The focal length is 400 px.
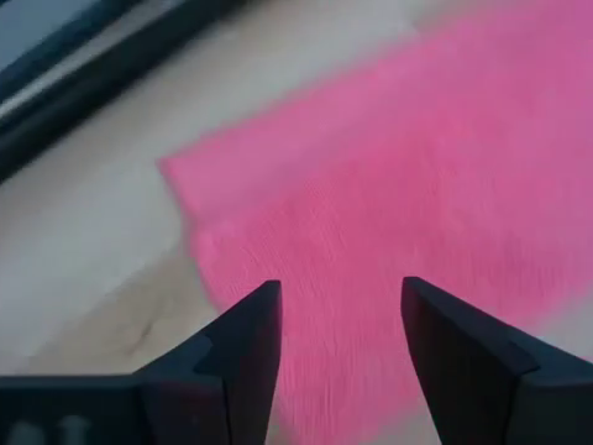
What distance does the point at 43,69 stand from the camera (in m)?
0.241

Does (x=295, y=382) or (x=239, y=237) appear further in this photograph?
(x=239, y=237)

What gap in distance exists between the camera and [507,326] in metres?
0.074

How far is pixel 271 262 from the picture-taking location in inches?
8.06

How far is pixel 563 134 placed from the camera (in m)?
0.215

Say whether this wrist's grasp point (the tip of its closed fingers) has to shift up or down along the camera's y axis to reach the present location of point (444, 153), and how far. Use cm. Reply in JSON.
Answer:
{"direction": "up", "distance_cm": 5.7}

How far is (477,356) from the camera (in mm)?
67

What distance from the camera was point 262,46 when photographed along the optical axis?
24.5 centimetres

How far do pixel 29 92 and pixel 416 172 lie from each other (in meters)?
0.226

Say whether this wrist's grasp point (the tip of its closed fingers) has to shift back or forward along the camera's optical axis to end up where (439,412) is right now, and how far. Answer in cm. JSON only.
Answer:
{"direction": "back", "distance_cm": 2.6}

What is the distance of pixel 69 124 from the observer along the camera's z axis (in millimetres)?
234

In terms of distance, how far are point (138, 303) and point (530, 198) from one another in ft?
0.686

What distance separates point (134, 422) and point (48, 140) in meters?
0.242

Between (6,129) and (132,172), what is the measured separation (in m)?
0.072

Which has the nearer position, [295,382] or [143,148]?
[295,382]

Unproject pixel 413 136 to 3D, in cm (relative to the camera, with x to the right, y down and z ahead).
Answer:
(6.5, -4.7, 22.0)

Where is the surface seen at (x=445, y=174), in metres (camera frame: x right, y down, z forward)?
(0.080, -0.025, 0.213)

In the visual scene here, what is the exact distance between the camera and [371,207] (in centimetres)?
21.0

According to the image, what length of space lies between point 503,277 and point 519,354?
0.148 m

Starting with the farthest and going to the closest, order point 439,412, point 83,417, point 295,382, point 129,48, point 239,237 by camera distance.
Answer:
point 129,48
point 239,237
point 295,382
point 439,412
point 83,417

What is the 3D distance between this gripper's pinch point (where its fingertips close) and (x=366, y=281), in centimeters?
9.3

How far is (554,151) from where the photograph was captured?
0.212 m

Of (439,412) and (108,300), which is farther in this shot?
(108,300)

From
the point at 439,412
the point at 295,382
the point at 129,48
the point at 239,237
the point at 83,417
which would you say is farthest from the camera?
the point at 129,48

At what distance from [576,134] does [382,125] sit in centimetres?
10.5

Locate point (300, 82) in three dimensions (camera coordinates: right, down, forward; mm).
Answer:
(3, -82, 236)

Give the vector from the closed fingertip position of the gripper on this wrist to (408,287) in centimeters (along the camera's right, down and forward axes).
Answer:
(1.7, -0.4, -0.8)
